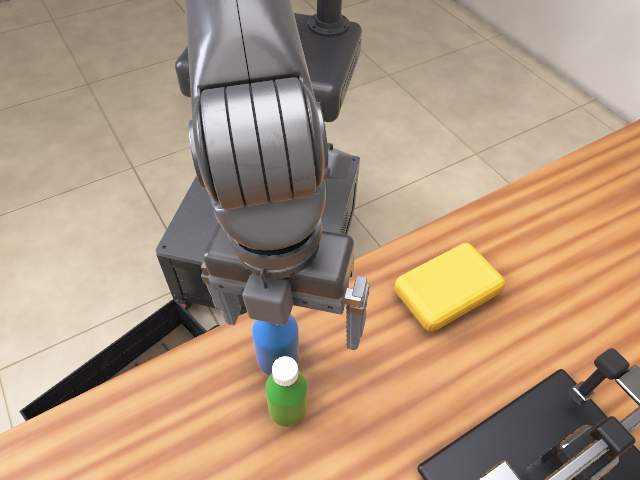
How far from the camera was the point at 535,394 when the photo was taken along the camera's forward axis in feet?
2.15

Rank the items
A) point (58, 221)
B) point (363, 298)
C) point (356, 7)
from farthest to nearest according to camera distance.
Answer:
point (356, 7)
point (58, 221)
point (363, 298)

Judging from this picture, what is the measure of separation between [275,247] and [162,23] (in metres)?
2.63

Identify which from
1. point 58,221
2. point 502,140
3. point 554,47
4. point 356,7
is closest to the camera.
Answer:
point 58,221

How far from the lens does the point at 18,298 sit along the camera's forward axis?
163.6 cm

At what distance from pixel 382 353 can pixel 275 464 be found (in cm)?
19.6

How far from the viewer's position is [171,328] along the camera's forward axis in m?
1.56

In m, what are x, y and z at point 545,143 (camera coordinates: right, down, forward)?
(0.918, -0.393, 2.132)

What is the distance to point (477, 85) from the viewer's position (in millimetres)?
2361

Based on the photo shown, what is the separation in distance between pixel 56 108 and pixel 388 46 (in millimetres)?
1527

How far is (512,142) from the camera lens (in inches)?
83.89

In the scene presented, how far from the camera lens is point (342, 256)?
39.3 centimetres

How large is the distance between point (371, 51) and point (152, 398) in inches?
86.66

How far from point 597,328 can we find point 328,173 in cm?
52.0

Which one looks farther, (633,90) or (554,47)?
(554,47)

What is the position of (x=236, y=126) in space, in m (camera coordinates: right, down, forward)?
(-0.045, -0.062, 0.285)

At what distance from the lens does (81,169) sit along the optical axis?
1.98m

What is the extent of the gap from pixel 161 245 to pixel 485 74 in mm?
1743

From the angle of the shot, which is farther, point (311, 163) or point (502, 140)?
point (502, 140)

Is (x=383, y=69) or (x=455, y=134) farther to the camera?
(x=383, y=69)

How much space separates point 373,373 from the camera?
0.68 m

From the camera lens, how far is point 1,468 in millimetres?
603

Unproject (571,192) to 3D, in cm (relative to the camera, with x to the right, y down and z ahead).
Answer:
(42.8, -8.1, 89.1)
